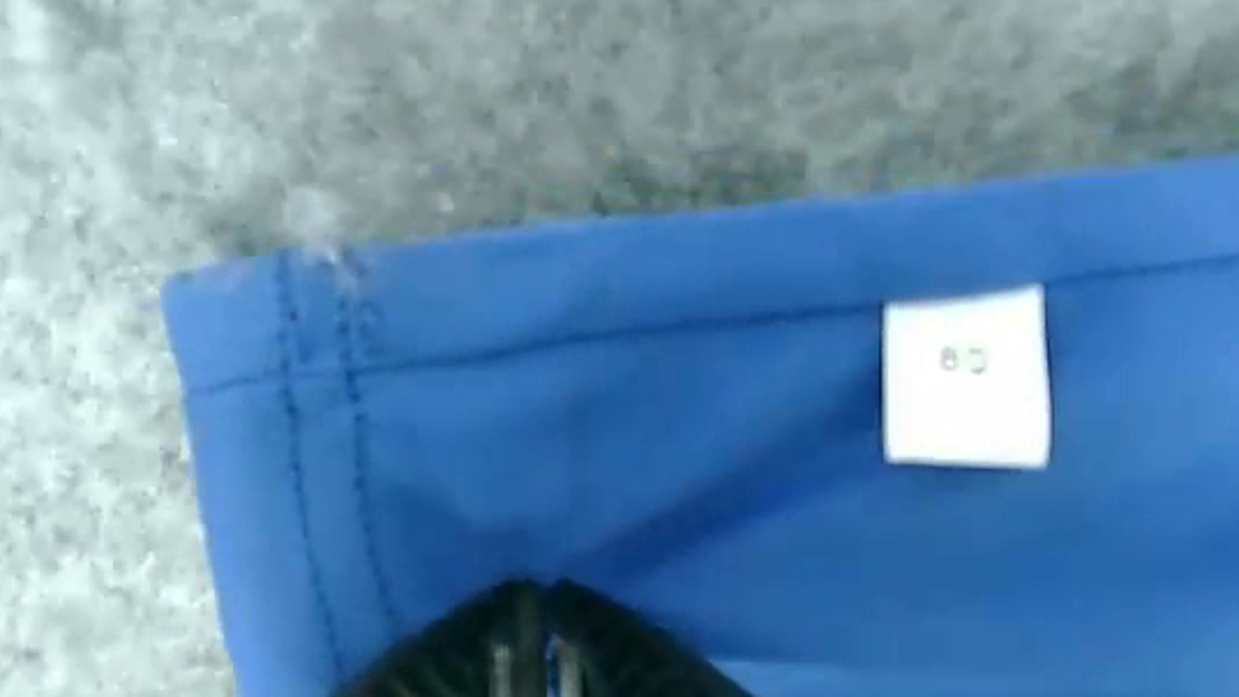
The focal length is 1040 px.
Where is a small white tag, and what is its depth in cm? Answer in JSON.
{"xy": [967, 405], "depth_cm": 10.5}
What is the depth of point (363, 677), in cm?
10.4
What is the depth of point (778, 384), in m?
0.107
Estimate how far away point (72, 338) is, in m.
0.112
